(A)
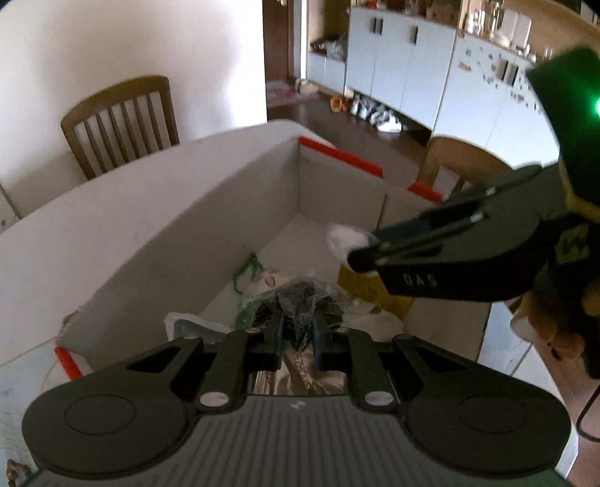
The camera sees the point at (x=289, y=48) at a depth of 2.453 m.
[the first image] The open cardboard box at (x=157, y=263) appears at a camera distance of 0.186 m.
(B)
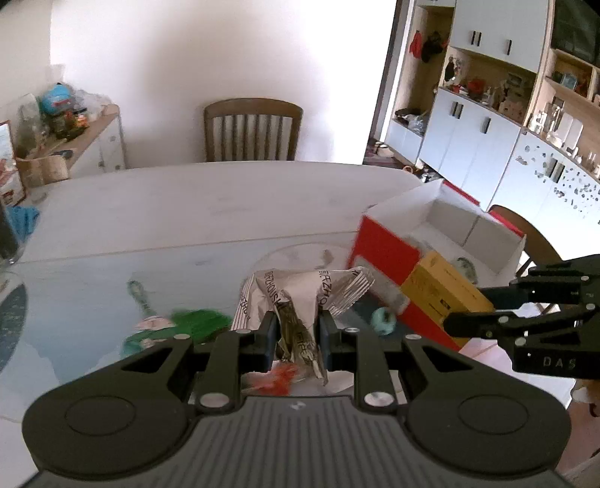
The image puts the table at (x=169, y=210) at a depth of 0.490 m.
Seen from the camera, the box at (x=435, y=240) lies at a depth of 0.520 m.
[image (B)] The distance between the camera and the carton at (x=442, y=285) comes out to 0.178 m.
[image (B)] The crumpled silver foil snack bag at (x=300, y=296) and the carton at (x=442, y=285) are 0.106 m apart.
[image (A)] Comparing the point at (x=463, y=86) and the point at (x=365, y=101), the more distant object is the point at (x=365, y=101).
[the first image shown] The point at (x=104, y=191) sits 0.383 m from the camera.
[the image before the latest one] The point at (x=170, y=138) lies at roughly 0.992 m from the camera.
